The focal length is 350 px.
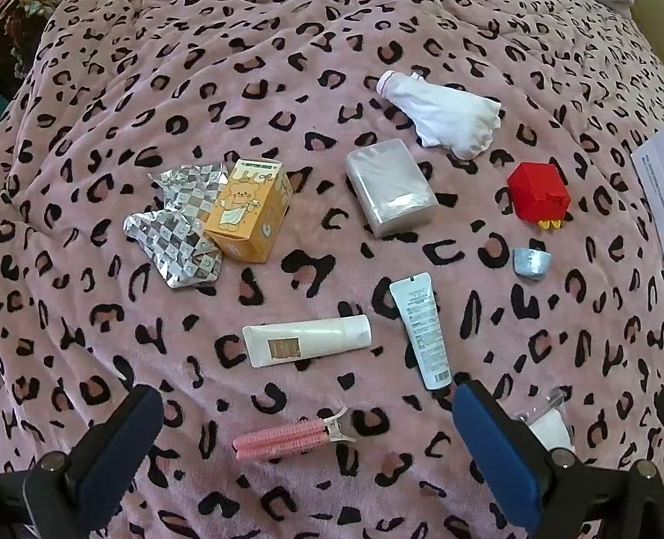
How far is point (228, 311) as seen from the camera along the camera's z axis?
0.31 metres

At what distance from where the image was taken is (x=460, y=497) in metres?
0.27

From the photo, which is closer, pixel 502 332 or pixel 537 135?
pixel 502 332

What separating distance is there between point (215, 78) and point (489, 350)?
435 mm

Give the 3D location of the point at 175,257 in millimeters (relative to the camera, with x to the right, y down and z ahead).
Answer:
(-142, -12, 296)

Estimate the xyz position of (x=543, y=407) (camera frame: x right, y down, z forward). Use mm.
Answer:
(215, 134, 285)

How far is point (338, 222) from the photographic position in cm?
32.6

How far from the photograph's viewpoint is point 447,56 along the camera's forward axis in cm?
38.0

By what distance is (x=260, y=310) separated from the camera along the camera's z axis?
307 mm

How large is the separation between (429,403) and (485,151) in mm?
270

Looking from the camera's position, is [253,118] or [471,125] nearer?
[471,125]

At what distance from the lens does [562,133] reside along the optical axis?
341 millimetres

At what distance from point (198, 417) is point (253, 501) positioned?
3.81 inches

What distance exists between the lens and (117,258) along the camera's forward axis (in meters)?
0.31

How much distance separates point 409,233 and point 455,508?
0.27 m

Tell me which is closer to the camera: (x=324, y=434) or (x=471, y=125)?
(x=324, y=434)

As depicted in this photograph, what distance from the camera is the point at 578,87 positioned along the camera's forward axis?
37.7 cm

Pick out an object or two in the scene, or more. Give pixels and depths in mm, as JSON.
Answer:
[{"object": "pink hair clip", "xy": [293, 433], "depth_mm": 274}]
